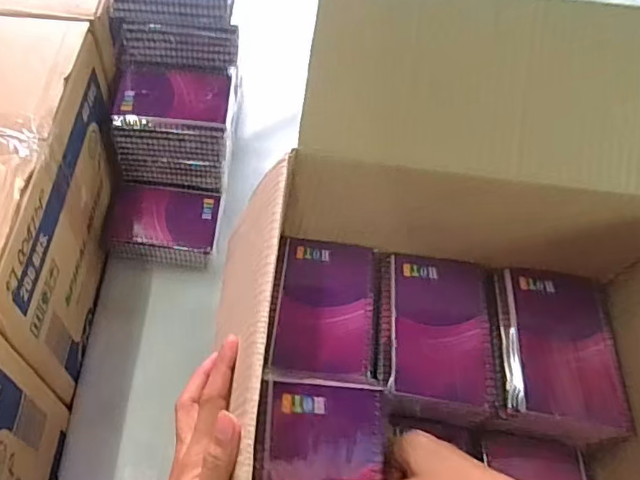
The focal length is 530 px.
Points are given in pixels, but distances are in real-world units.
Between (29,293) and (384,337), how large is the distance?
12.15 inches

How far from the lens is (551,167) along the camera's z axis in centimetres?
43.2

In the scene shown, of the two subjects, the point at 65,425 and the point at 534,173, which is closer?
the point at 534,173

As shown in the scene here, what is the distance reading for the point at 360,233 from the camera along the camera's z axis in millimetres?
501

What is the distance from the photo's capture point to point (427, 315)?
1.622 feet

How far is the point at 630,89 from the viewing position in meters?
0.442

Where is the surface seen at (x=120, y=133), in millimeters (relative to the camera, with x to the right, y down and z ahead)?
(-232, -124, 586)

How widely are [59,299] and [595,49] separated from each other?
0.504 m

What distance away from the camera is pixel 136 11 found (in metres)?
0.571

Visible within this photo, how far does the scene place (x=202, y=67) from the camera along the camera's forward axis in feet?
2.064

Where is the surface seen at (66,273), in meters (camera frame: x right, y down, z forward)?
(-0.259, 0.034, 0.508)

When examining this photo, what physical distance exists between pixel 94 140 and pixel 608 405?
0.544 meters

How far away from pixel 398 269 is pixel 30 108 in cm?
37.2

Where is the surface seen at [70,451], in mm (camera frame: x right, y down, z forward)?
(-269, 228, 537)

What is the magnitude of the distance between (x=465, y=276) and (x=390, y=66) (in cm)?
20.5

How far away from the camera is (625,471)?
18.57 inches

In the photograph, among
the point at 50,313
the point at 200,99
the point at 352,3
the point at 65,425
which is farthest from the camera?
the point at 200,99

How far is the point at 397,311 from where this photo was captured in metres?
0.493

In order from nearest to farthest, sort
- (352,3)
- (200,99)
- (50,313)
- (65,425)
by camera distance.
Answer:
(352,3) → (50,313) → (65,425) → (200,99)

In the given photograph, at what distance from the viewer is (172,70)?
2.042ft

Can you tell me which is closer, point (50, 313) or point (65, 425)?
point (50, 313)

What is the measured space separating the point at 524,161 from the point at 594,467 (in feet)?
0.886

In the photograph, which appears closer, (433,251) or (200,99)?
(433,251)
